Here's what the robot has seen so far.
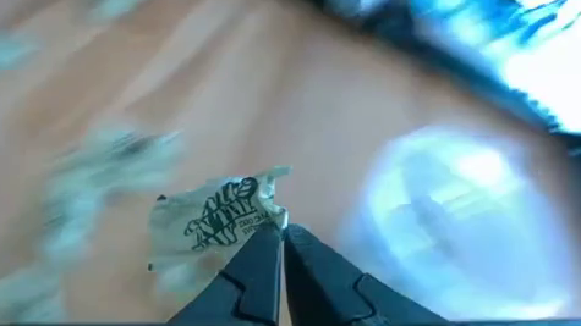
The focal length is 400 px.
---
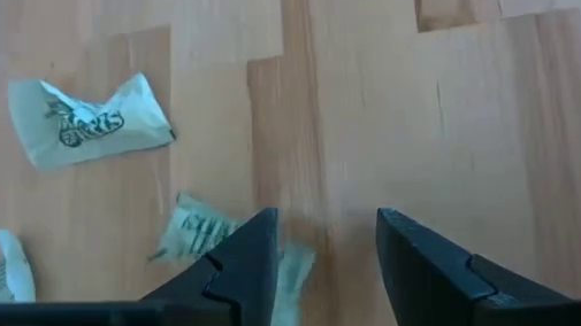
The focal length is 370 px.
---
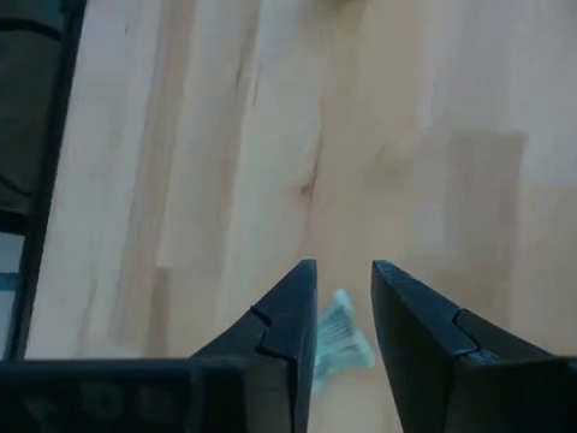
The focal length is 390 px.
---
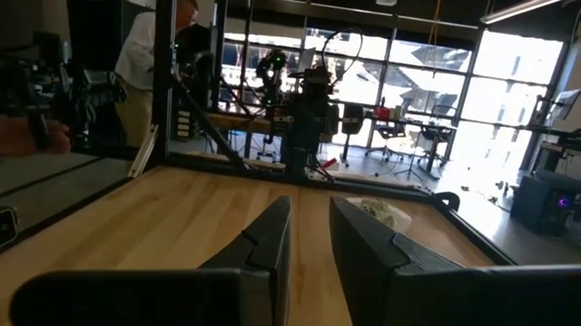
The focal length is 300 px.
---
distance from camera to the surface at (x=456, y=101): 428.3 centimetres.
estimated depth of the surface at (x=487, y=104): 426.4 centimetres.
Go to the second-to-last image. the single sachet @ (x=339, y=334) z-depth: 16.5 centimetres.
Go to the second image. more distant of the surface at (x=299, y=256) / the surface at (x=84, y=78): The surface at (x=84, y=78).
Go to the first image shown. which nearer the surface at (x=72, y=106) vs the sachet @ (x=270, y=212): The sachet @ (x=270, y=212).
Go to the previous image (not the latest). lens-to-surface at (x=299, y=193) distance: 18.9 centimetres.
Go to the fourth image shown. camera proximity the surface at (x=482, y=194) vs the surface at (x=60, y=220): The surface at (x=60, y=220).
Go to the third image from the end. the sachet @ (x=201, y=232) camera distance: 12.2 centimetres.
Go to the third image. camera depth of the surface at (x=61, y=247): 25.7 centimetres.
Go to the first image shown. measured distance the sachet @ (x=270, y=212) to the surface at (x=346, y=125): 22.3 centimetres.
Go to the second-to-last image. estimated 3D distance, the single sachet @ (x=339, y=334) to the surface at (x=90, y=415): 13.7 centimetres.
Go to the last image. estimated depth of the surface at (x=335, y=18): 419.3 centimetres.
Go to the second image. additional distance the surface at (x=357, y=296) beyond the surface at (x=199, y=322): 6.2 centimetres.
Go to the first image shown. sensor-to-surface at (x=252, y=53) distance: 37.2 centimetres.
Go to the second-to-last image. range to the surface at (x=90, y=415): 3.8 centimetres.
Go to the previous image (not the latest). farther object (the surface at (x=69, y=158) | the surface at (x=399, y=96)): The surface at (x=69, y=158).
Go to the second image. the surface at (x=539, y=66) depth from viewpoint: 10.2 centimetres.
